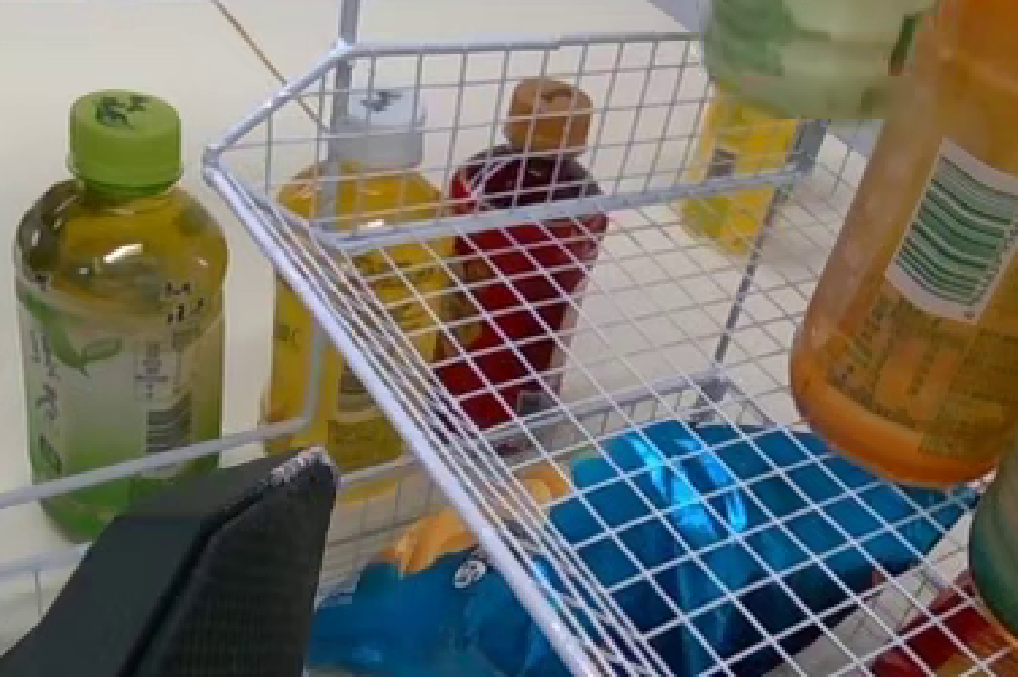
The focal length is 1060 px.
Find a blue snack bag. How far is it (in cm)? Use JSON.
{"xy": [724, 534], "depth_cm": 30.7}
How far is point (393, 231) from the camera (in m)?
0.290
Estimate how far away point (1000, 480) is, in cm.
23.3
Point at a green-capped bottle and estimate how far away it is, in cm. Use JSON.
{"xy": [120, 255], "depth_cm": 30.2}
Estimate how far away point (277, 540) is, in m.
0.086
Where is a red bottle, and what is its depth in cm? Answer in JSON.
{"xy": [523, 272], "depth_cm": 38.1}
